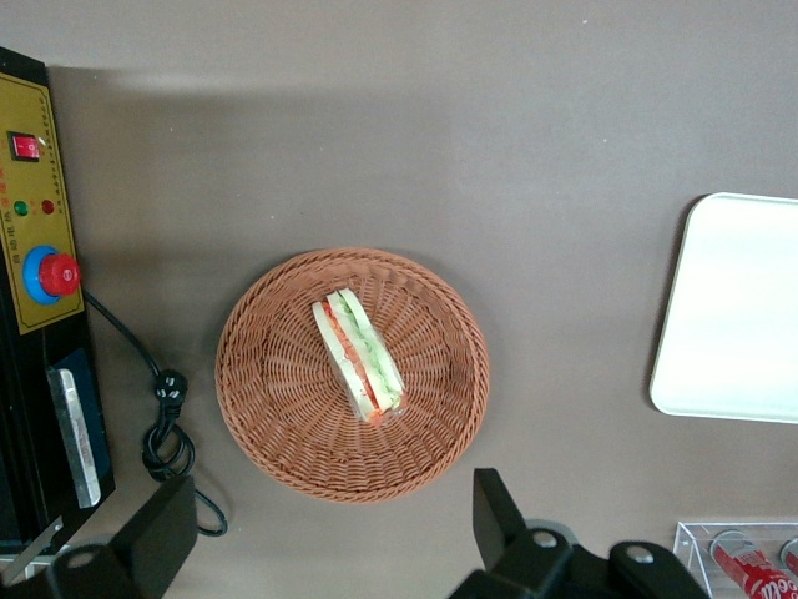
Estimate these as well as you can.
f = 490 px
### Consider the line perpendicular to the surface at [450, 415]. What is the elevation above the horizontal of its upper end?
33 deg

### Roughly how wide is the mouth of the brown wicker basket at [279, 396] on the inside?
10.8 inches

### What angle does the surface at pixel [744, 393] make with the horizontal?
1 deg

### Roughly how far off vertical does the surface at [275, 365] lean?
87 deg

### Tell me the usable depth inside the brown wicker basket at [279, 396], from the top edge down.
1.8 inches

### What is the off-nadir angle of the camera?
13 deg

